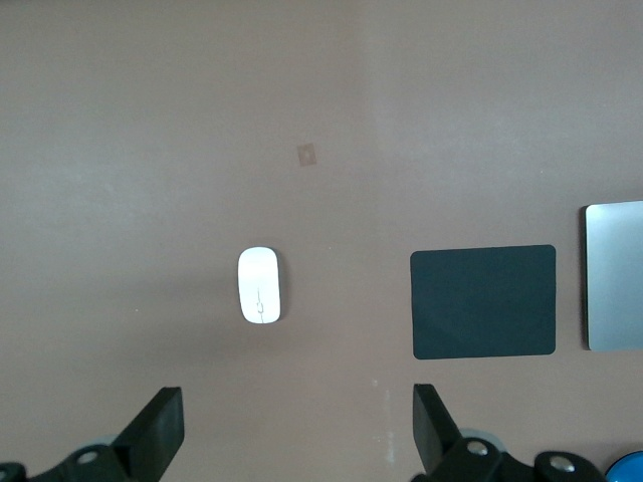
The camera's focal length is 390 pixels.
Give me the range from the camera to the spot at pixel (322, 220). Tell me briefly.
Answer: The camera is 563 millimetres from the spot at pixel (322, 220).
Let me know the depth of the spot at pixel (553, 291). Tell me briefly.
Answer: Maybe 558 millimetres.
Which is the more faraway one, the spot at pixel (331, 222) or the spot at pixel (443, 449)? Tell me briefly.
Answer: I'd go with the spot at pixel (331, 222).
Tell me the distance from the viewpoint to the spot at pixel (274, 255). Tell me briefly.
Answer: Maybe 563 millimetres.
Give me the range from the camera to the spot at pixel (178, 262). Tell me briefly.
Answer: About 579 millimetres from the camera.
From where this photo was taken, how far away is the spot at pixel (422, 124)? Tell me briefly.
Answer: The spot at pixel (422, 124) sits about 542 millimetres away.
